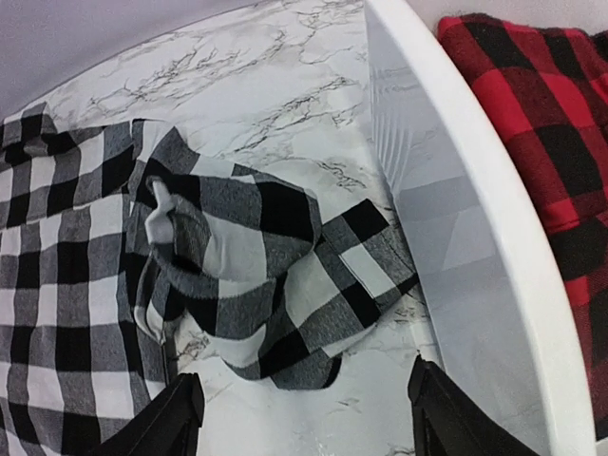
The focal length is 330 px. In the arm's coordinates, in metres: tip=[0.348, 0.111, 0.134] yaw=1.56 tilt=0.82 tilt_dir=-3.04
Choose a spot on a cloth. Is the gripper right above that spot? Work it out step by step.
Cloth: pixel (254, 270)
Where the gripper would land: (317, 366)
Error right in the picture ~ -0.031 m
Error up in the picture ~ 0.054 m
Picture right, in the arm's axes = (cos(yaw), sin(yaw)) = (cos(1.56), sin(1.56)) = (0.011, 1.000)
Picture up, in the arm's axes = (-sin(yaw), cos(yaw)) = (-1.000, 0.011)
Move = error right * picture right + error up * picture up = -0.031 * (0.011, 1.000) + 0.054 * (-1.000, 0.011) = (-0.054, -0.030) m
Target = tip + move = (0.348, 0.111) + (-0.054, -0.030) = (0.294, 0.081) m
Distance to move = sqrt((-0.054)**2 + (-0.030)**2) = 0.062 m
Lined up (within 0.02 m)? 0.062 >= 0.02, so no
